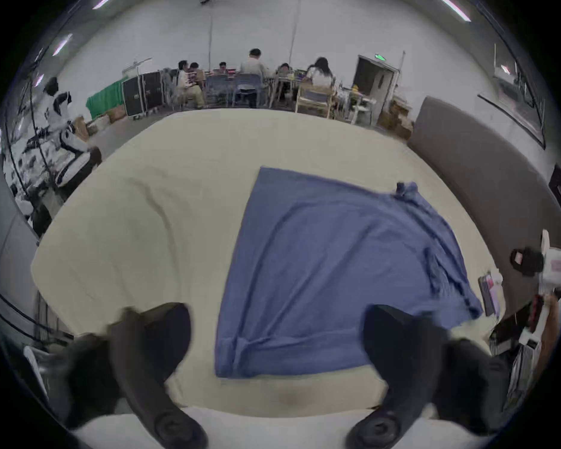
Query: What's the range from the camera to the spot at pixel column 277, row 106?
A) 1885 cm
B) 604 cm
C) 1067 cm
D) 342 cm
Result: D) 342 cm
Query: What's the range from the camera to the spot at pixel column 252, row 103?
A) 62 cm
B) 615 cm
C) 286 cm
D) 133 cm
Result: C) 286 cm
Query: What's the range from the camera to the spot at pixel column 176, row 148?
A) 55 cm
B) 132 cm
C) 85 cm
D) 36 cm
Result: A) 55 cm
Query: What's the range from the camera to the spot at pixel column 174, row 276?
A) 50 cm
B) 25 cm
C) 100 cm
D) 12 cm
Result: B) 25 cm
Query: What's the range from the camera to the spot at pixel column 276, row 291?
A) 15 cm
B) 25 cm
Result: B) 25 cm
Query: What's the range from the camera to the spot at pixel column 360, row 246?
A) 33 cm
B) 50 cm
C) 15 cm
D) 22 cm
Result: A) 33 cm
